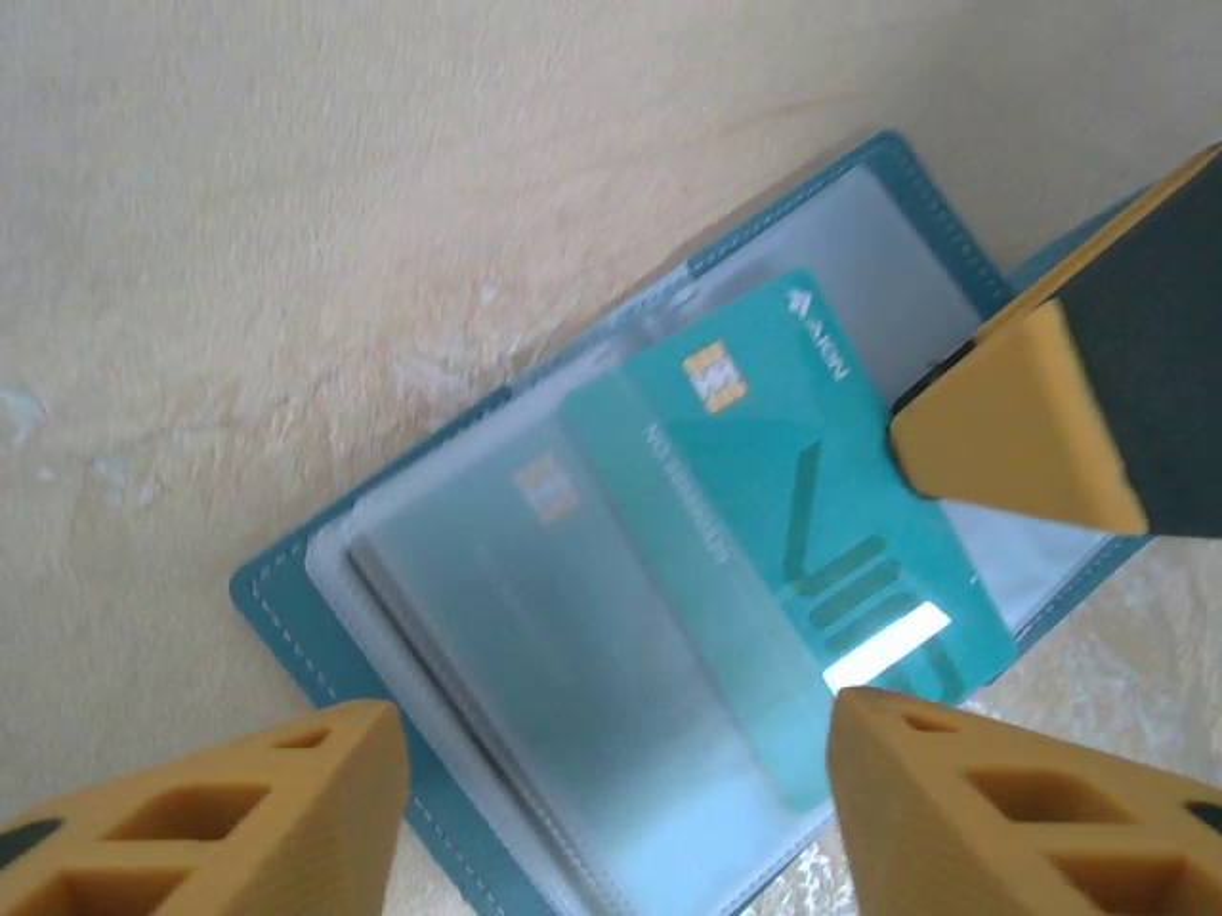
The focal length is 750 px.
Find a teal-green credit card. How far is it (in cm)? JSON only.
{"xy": [812, 581], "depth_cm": 13.4}
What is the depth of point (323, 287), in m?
0.134
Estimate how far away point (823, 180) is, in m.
0.154
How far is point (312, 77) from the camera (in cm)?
13.7
